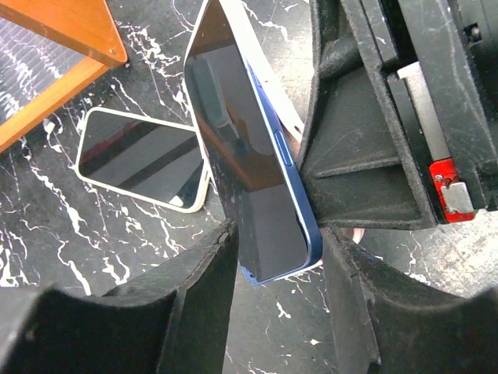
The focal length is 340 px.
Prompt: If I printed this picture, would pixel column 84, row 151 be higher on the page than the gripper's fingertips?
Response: yes

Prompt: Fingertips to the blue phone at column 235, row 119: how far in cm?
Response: 6.2 centimeters

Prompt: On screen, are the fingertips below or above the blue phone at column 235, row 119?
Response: below

